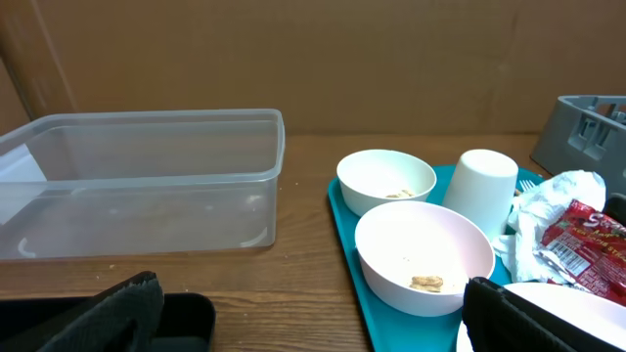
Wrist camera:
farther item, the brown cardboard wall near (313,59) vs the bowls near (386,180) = the brown cardboard wall
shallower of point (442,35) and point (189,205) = point (189,205)
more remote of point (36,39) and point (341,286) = point (36,39)
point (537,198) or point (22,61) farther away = point (22,61)
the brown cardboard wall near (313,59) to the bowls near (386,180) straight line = 25.6 centimetres
